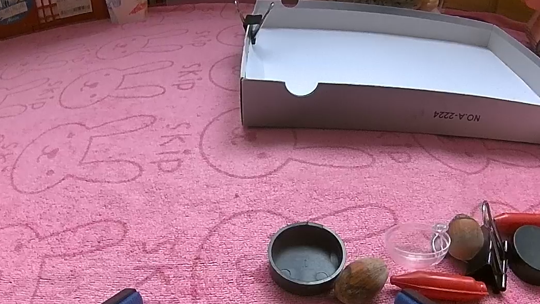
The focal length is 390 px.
Leave the leftmost of the two items and take the other. Which one gets taken, the brown nut @ column 360, row 281 or the black binder clip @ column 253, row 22? the brown nut
From the camera's view, can you rule out the brown nut @ column 360, row 281 being to the right of the black binder clip? no
Were the red whistle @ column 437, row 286 exchanged with an item placed at the very middle of the picture, in which direction, right or left, would the item be carried? right
